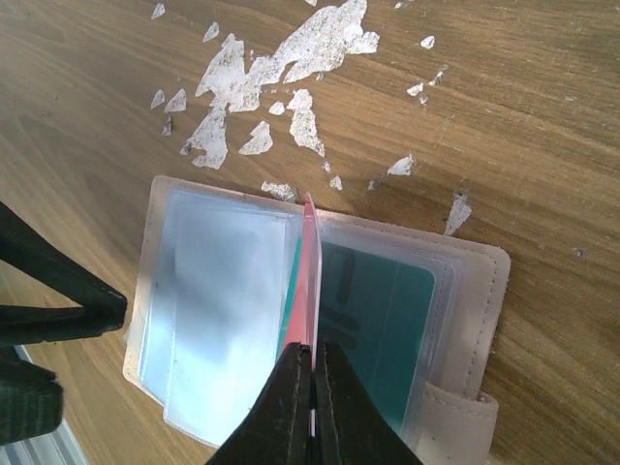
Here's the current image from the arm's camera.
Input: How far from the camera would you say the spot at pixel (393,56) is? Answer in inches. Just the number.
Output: 5.2
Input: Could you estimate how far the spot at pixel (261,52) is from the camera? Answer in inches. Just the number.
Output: 6.5
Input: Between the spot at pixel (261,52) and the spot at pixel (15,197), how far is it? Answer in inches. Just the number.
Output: 9.8
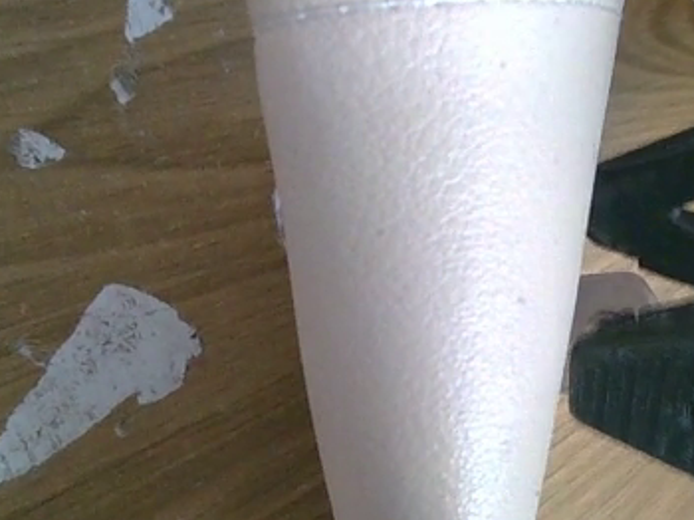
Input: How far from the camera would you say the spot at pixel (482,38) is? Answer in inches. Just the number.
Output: 2.0
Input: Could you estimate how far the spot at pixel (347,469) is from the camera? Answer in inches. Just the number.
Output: 2.4
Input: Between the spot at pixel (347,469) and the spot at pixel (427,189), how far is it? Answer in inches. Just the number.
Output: 0.9
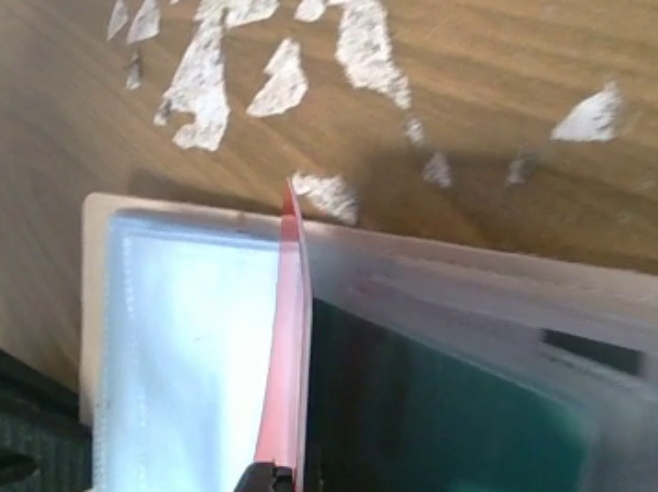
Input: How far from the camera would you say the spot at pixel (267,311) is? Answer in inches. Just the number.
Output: 5.4
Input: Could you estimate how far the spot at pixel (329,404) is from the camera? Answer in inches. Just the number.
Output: 4.6
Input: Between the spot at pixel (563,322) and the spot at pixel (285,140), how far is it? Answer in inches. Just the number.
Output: 2.7
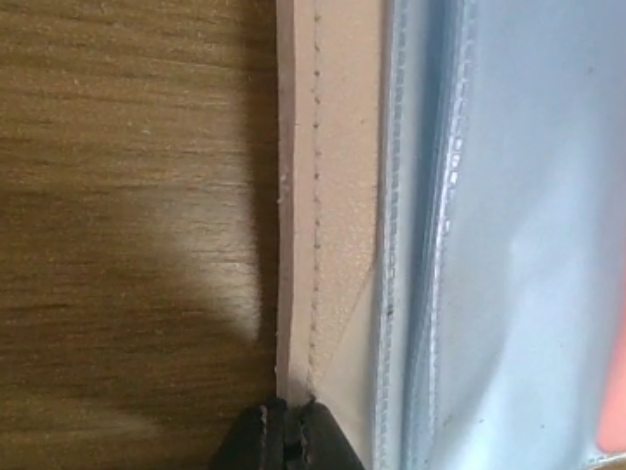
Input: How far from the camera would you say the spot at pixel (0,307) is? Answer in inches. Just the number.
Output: 2.9
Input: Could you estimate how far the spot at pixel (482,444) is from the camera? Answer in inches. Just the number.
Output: 4.4
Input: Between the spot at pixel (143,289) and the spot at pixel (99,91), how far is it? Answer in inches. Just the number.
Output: 1.0
